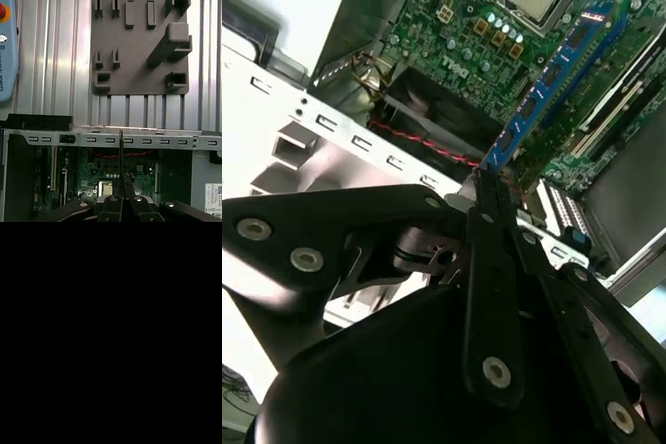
What depth does the camera see the motherboard near (460, 38) at?
A) 163 millimeters
B) 316 millimeters
B
Along the viewing direction, how far away is the point at (615, 269)?
A) 530 millimeters
B) 256 millimeters
B
What's farther from the viewpoint: the point at (394, 107) or the point at (399, 204)?
A) the point at (394, 107)
B) the point at (399, 204)
A
Depth to the point at (432, 201), please.
A) 115 millimeters
B) 871 millimeters
C) 225 millimeters
D) 443 millimeters
A
Which is farther out, the point at (427, 161) or the point at (515, 386)?
A) the point at (427, 161)
B) the point at (515, 386)
A
